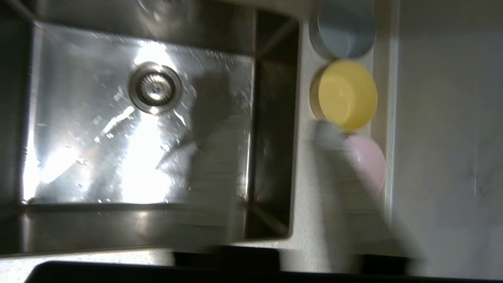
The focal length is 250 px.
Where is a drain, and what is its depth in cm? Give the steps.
Position in the image: (154, 89)
Endpoints: (130, 81), (180, 96)
Size in the image = sqrt((180 - 130)^2 + (96 - 81)^2) = 52 px
Real size: about 11.7 cm
Distance = focal length * real size / size in the image = 250 * 11.7 / 52 = 56.2 cm
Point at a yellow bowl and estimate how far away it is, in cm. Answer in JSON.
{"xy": [343, 87], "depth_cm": 48.7}
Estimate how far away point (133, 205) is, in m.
0.570
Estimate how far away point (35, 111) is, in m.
0.523
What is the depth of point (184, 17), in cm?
49.5
